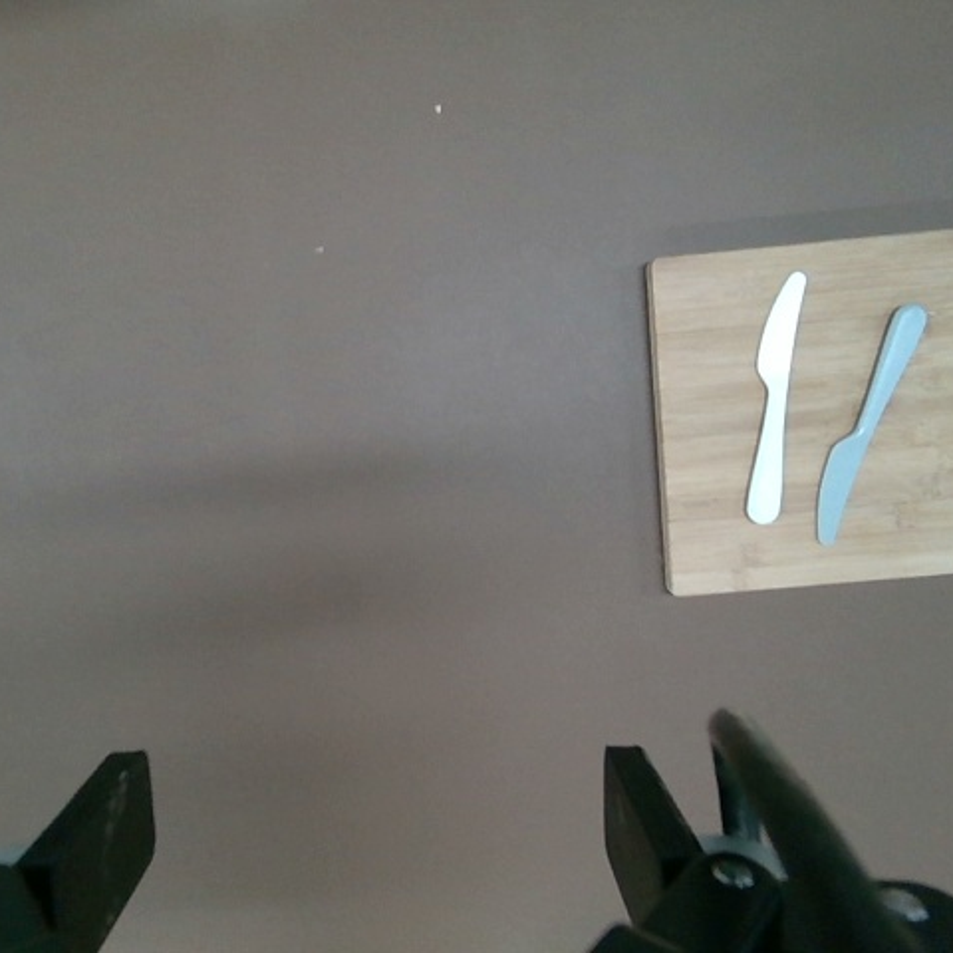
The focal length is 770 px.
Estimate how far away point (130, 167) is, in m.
0.54
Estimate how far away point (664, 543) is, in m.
0.55
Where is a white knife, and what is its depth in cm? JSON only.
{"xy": [783, 322], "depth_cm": 52.3}
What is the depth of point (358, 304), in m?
0.55
